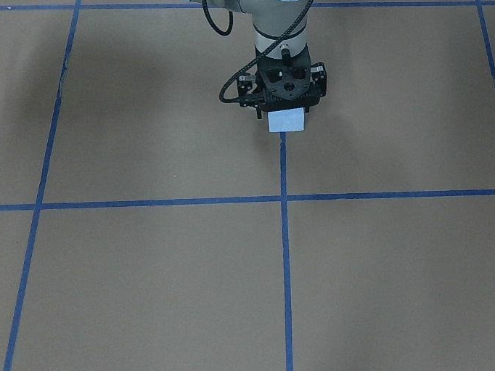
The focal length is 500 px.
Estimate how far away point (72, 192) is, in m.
0.816
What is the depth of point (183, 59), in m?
0.932
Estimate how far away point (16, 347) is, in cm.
72.5
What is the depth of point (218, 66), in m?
0.932
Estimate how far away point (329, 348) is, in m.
0.744
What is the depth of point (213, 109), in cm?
89.2
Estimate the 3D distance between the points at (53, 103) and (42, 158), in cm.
10.4
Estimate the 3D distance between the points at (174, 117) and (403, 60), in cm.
43.9
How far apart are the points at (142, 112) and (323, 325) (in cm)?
47.5
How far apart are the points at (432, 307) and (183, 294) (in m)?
0.383
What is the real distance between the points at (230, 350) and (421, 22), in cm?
69.0
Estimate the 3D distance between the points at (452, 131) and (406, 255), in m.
0.245
